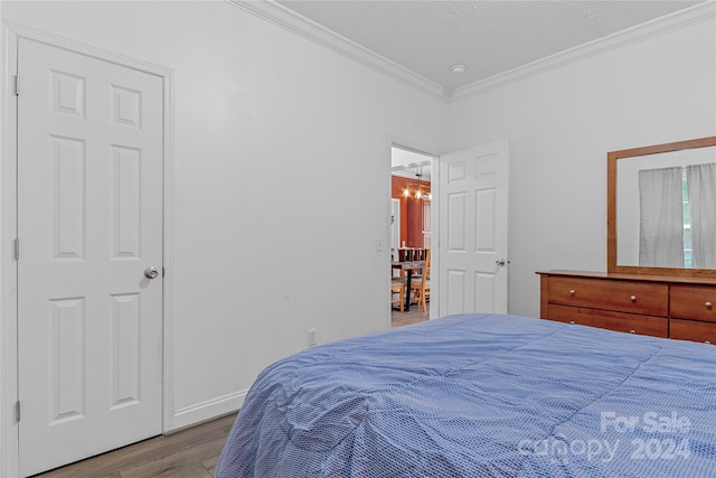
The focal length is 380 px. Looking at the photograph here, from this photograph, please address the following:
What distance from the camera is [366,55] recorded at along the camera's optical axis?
3.31 meters

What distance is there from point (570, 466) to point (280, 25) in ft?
9.86

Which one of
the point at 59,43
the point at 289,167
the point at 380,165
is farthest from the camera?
the point at 380,165

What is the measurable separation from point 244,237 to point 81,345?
41.2 inches

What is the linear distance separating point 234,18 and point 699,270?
3.55m

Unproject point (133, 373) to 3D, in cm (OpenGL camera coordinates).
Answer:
(-124, -74, -212)

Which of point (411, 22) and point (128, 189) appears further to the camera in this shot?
point (411, 22)

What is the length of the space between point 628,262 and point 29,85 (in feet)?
12.8

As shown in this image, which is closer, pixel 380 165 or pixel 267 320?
pixel 267 320

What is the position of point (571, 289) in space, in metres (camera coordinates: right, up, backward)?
(1.54, -0.36, -2.78)

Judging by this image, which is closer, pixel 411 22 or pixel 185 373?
pixel 185 373

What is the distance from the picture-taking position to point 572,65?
332 centimetres

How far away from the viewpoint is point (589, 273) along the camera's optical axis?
2.84 meters

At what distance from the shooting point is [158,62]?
2215 millimetres

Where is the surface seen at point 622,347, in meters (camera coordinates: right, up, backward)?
(0.91, -0.37, -1.33)

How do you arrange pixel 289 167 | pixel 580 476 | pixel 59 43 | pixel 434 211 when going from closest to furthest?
1. pixel 580 476
2. pixel 59 43
3. pixel 289 167
4. pixel 434 211

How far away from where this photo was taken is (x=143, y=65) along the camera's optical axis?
7.06 ft

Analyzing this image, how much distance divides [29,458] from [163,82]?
2030mm

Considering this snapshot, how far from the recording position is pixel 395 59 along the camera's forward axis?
3455 mm

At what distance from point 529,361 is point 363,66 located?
2925 millimetres

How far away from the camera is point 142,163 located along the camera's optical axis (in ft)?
7.07

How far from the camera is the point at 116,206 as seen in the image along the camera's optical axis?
2.07 metres

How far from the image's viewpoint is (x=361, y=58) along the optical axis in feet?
10.8
